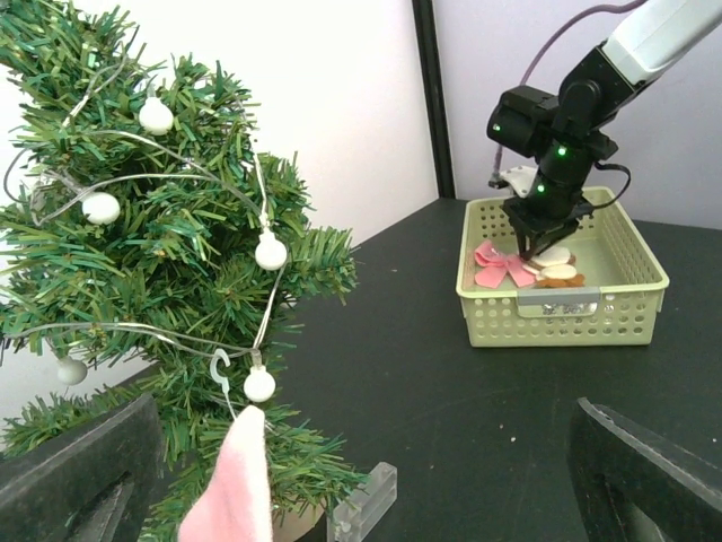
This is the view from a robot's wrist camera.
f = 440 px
Query: How much farther from the camera is pixel (x=610, y=184) than pixel (x=610, y=488)?
a. 70.1 cm b. 130.1 cm
Result: a
Query: checking depth order, pixel (x=584, y=438) or pixel (x=270, y=78) nearer the camera?
a. pixel (x=270, y=78) b. pixel (x=584, y=438)
Result: b
Query: Tell which is farther away: pixel (x=698, y=282) or pixel (x=525, y=462).
a. pixel (x=698, y=282) b. pixel (x=525, y=462)
Result: a
Query: Camera distance of pixel (x=642, y=251)?
a. 200.3 cm b. 49.4 cm c. 24.5 cm d. 99.5 cm
Result: b
